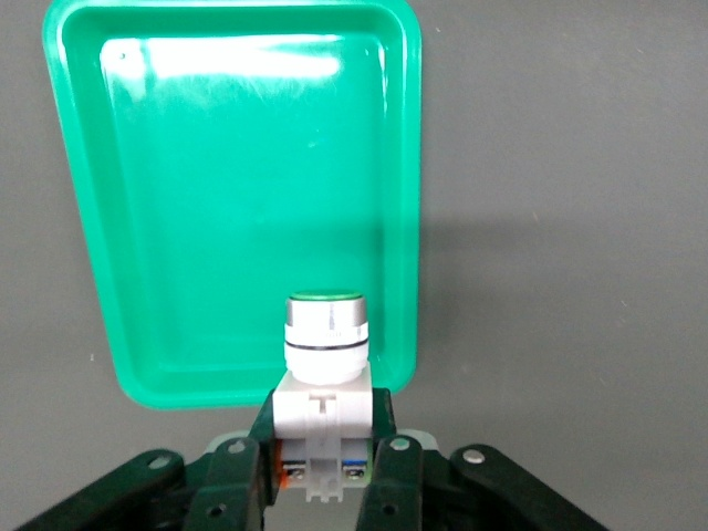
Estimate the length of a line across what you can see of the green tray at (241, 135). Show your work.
Actual size ≈ 26.2 cm
Opposite edges: (79, 204), (418, 204)
Size in the image = 418 − 79 = 339 px
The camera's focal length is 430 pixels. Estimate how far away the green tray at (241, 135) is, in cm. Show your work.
Distance = focal length × actual size / size in the image = 430 × 26.2 / 339 = 33.2 cm
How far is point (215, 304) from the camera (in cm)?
38.7
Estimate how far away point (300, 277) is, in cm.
38.3
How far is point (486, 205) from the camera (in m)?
0.375
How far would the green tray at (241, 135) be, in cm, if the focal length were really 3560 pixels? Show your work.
Distance = focal length × actual size / size in the image = 3560 × 26.2 / 339 = 275.1 cm
